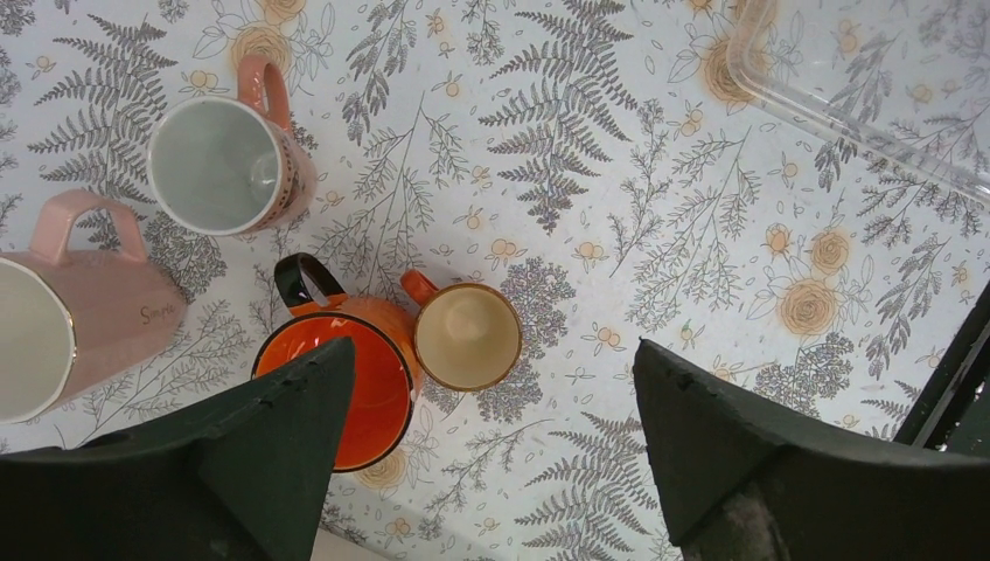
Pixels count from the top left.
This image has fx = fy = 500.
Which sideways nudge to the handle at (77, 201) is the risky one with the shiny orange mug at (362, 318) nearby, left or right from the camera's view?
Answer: right
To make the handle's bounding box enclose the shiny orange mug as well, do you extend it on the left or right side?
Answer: right
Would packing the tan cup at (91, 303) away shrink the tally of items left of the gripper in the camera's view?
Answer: yes
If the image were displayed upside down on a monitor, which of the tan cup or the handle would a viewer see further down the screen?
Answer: the handle
